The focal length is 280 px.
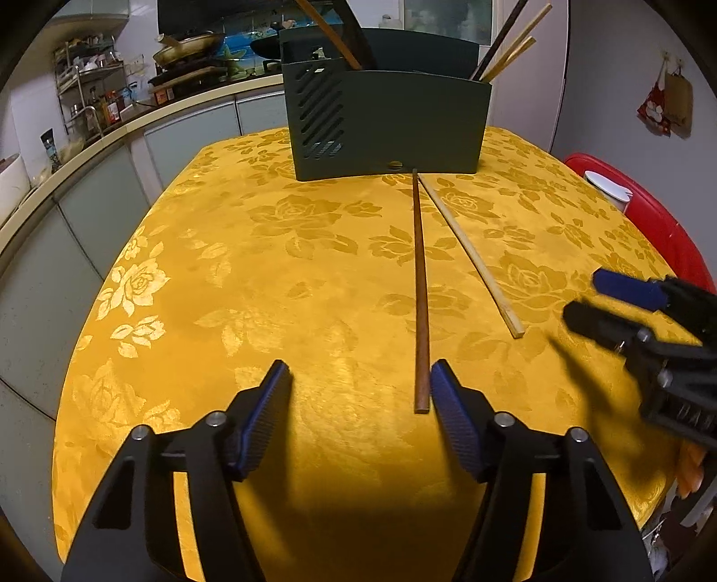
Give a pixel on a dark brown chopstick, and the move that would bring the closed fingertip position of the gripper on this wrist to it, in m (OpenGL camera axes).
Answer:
(420, 287), offset (0.038, 0.041, -0.033)

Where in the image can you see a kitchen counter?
(90, 139)

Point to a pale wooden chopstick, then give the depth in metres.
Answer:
(471, 253), 0.179 metres

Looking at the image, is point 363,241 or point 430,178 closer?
point 363,241

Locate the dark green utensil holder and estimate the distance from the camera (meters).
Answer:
(390, 121), 0.228 meters

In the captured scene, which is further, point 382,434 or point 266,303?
point 266,303

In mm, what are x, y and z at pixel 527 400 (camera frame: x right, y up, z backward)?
(85, -52, -112)

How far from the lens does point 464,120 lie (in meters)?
0.23

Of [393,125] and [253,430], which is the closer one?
[253,430]

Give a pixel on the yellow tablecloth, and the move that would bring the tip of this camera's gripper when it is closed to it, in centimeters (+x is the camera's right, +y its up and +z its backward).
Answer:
(224, 278), offset (-9.1, 4.8, -4.3)

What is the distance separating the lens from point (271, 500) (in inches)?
3.44

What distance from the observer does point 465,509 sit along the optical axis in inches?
3.24

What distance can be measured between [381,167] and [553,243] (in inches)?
7.35

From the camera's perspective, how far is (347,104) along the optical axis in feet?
0.69

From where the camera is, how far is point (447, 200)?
23.5 centimetres

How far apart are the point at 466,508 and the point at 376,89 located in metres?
0.30

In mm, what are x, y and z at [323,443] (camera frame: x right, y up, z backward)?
(-15, -62, -105)

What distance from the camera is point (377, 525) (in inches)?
3.18

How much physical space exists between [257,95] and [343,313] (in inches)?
35.84

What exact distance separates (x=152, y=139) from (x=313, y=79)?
914 mm

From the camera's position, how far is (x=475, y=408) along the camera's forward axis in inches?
3.15

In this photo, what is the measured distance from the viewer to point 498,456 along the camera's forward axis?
6.0cm
